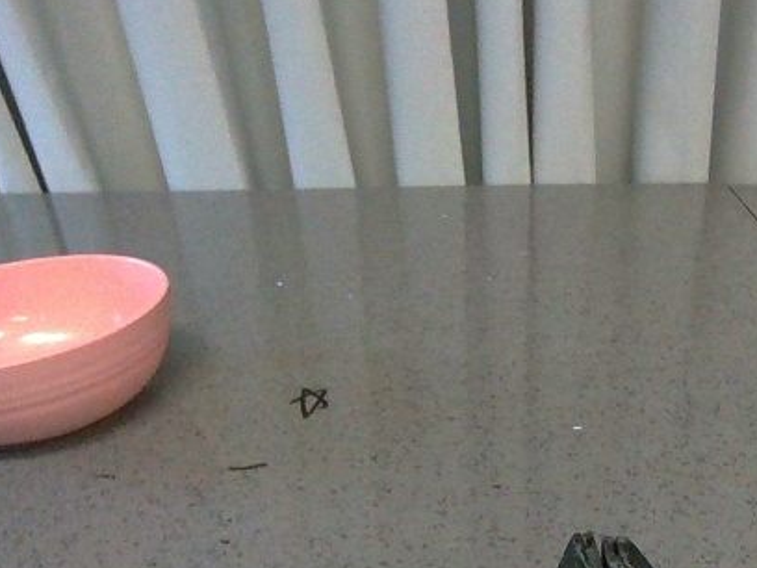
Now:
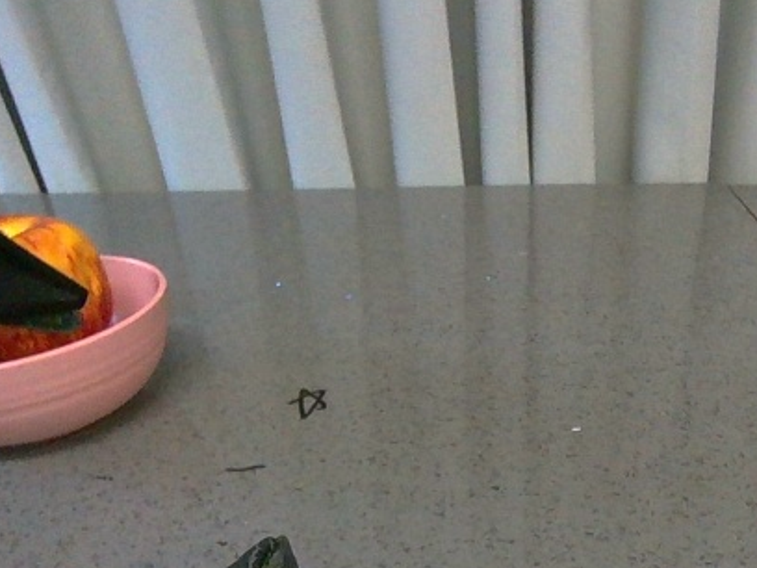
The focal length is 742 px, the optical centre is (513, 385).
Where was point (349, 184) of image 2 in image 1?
[350, 184]
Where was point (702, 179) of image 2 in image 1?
[702, 179]
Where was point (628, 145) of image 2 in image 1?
[628, 145]
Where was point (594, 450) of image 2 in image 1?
[595, 449]
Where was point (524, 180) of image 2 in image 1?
[524, 180]
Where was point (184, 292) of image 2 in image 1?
[186, 291]
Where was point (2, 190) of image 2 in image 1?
[3, 189]
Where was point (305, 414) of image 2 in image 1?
[306, 413]
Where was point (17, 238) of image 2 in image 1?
moved
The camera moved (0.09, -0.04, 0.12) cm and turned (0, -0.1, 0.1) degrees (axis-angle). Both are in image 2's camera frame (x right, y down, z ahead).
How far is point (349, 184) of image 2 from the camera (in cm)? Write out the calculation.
In image 1: (350, 184)
Lens distortion: small
With the camera's turn undone = (350, 184) rotated by (0, 0.1, -0.1) degrees = (351, 184)
Disparity in x = 351 - 349 = 2 px, too small to triangulate
Depth ≈ 72.3 cm
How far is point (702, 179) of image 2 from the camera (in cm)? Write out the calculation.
In image 1: (702, 179)
Lens distortion: small
With the camera's turn undone = (702, 179) rotated by (0, 0.1, -0.1) degrees = (703, 179)
Disparity in x = 703 - 702 = 1 px, too small to triangulate
Depth ≈ 72.9 cm
